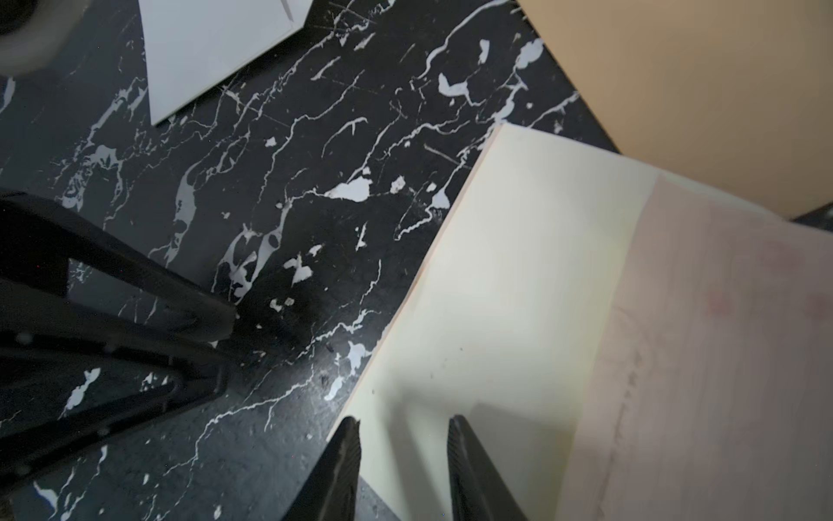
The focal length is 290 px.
### With the gripper held still, would the cream letter paper near (496, 293) need to move right to line up with it? True or false?
false

### Would going 10 mm forward leave the gripper's fingertips short of the cream letter paper near (496, 293)? True or false?
true

### In this image, which way should the gripper move vertically to get farther from the cream letter paper near (496, 293)? Answer up or down.
down

